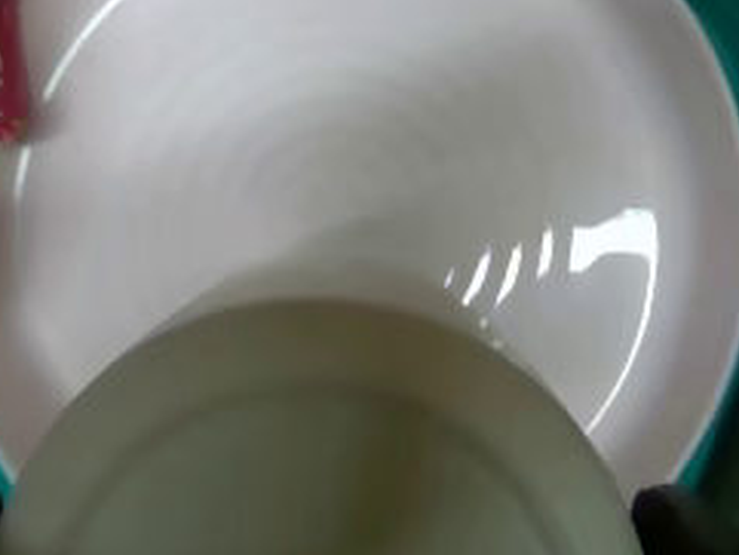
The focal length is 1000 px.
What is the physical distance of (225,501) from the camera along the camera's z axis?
82 mm

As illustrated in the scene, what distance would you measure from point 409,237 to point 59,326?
88 mm

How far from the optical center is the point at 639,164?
0.239 m

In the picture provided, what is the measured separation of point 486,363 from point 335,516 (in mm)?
18

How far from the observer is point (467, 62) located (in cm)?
24.3

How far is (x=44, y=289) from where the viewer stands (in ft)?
0.782

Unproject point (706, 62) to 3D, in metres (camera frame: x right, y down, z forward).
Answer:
(0.076, -0.049, 0.225)

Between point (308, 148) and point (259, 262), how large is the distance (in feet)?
0.100

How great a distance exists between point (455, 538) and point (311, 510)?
12mm

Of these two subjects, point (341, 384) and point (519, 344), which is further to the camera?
point (519, 344)

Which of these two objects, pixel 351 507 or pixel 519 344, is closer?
pixel 351 507

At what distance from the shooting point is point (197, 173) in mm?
244

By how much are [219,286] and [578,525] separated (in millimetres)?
170

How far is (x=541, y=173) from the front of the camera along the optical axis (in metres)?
0.244

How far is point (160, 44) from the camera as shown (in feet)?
0.785

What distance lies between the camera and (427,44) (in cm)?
24.3

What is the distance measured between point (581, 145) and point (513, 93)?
0.021 meters

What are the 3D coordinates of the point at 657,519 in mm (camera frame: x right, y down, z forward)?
(24, 20, 89)

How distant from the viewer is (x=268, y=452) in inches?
3.27

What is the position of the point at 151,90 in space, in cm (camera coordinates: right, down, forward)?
(-5.4, -4.6, 24.1)
